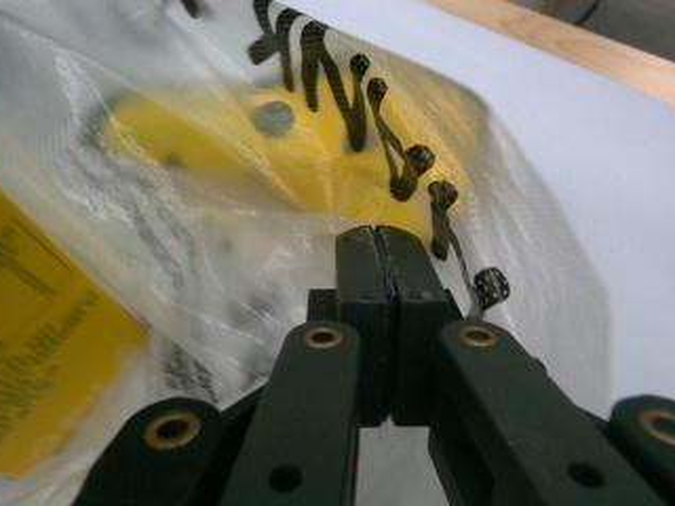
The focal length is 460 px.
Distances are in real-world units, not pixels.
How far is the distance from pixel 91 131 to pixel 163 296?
86 millimetres

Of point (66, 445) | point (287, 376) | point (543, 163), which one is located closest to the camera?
point (287, 376)

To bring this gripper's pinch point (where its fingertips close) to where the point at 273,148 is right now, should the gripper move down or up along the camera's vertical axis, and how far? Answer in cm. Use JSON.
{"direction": "up", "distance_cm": 3.9}

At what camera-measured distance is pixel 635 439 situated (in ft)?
0.17

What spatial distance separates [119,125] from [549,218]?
0.491 ft

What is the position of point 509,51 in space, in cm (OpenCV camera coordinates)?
(7.3, -8.6, 19.3)

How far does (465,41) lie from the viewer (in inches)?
7.75

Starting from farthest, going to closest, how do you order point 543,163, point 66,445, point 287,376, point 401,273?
point 543,163, point 66,445, point 401,273, point 287,376

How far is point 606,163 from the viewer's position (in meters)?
0.16

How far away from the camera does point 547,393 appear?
0.06 m

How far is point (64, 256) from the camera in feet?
0.28

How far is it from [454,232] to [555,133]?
2.94 inches

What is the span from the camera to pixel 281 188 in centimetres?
13.5

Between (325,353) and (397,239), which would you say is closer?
(325,353)

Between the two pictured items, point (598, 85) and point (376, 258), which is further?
point (598, 85)

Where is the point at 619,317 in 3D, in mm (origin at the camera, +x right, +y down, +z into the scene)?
(82, 19, 131)

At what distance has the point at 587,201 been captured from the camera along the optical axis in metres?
0.15

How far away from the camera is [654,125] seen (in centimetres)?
16.9

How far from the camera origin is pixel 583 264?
0.460ft

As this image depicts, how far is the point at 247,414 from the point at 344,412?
0.02 metres

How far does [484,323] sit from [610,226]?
9.8 centimetres

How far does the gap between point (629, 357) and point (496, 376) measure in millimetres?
86

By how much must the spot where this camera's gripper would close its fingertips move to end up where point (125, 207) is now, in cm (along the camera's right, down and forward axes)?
(-7.1, -1.9, 1.9)

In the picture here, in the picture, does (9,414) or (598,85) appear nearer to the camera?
(9,414)

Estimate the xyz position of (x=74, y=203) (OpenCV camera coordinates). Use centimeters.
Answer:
(-7.5, -1.4, 13.2)

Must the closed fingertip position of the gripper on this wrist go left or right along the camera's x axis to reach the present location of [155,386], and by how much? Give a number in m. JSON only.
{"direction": "left", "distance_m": 0.050}

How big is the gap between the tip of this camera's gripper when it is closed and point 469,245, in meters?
0.03
